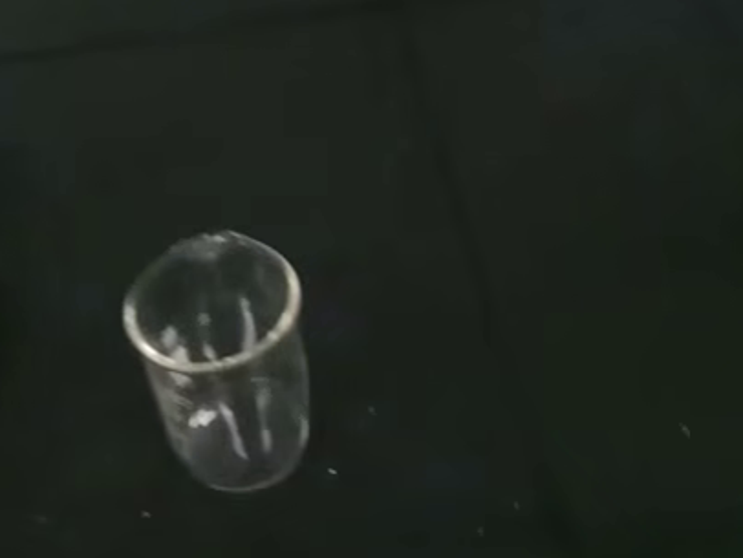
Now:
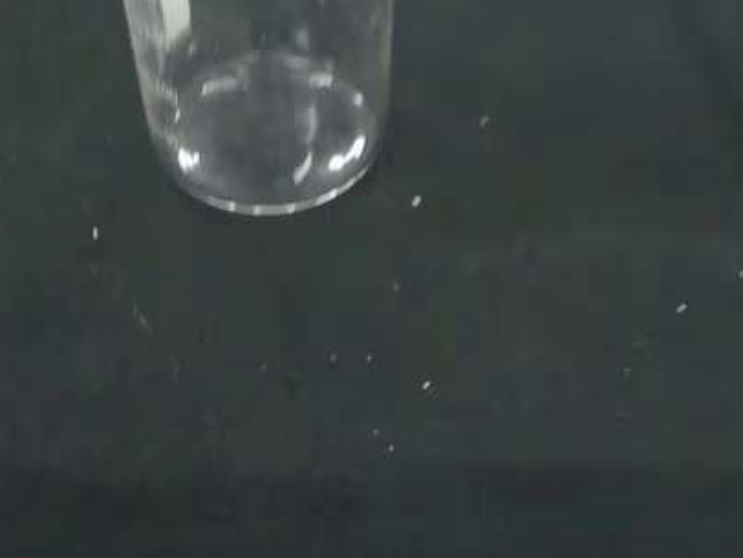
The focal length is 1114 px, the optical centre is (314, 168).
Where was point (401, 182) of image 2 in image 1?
[326, 455]
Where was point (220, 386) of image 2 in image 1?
out of view
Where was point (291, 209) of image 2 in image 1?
[265, 484]
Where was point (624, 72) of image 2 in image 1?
[456, 362]
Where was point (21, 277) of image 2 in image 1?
[114, 549]
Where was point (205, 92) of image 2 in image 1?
[207, 431]
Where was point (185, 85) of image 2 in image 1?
[195, 428]
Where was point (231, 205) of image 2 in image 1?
[230, 488]
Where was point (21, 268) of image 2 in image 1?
[113, 543]
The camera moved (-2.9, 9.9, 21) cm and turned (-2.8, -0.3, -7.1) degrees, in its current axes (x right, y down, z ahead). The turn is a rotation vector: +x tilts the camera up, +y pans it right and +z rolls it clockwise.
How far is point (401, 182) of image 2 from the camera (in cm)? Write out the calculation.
Match in image 1: (326, 455)
Lens distortion: small
Corrected for the turn = (326, 455) rotated by (2.8, 0.3, 7.1) degrees = (300, 397)
Disparity in y = 397 − 182 = 215 px
Pixels from centre = 397 − 168 = 229 px
Depth = (focal length × move down − pixels from centre × move ahead) ÷ disparity = (1114 × 9.9 − 229 × 21) ÷ 215 = (11028.6 − 4809) ÷ 215 = 6219.6 ÷ 215 = 28.9 cm
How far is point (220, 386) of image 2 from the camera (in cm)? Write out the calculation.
Match in image 1: out of view, so can't triangulate
Depth ≈ 24.9 cm
